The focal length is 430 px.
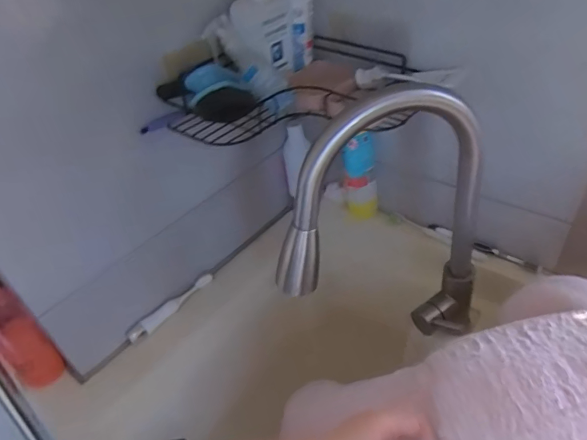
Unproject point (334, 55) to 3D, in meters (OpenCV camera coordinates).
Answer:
(0.065, -0.264, 0.695)

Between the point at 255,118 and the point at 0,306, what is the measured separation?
0.442 m

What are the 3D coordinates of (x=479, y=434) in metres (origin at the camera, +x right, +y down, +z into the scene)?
(0.148, 0.170, 0.342)

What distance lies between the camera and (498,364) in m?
0.384

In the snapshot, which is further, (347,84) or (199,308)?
(199,308)

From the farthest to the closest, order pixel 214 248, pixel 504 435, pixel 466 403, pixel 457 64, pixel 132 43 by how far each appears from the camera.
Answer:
pixel 214 248 > pixel 132 43 > pixel 457 64 > pixel 466 403 > pixel 504 435

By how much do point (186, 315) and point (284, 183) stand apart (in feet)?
1.091

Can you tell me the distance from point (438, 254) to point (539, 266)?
0.160 meters

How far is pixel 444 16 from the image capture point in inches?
21.12

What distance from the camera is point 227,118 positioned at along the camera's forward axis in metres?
0.589

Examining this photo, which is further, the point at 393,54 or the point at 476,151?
the point at 393,54

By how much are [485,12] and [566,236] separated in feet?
1.103

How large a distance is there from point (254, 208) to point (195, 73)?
362mm

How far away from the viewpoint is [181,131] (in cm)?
59.8

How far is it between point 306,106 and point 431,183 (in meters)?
0.271

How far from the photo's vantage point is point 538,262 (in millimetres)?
660

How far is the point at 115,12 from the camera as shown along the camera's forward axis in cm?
65.0

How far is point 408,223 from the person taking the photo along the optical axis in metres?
0.789

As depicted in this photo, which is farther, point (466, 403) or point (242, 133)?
point (242, 133)

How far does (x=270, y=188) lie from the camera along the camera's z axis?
86.9 centimetres

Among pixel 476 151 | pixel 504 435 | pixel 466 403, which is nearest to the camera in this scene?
pixel 504 435

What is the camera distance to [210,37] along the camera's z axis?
596 mm

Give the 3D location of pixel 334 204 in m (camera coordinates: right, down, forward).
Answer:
(0.082, -0.030, 0.862)
